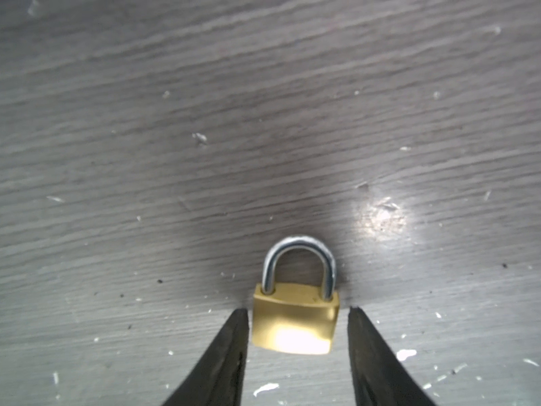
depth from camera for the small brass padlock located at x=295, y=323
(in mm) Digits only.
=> 92
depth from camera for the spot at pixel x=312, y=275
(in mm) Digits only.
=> 95
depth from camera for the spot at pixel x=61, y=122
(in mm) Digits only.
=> 83
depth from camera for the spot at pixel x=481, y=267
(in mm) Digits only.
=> 85
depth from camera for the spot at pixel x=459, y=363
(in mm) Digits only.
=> 108
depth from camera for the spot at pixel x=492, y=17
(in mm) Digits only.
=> 55
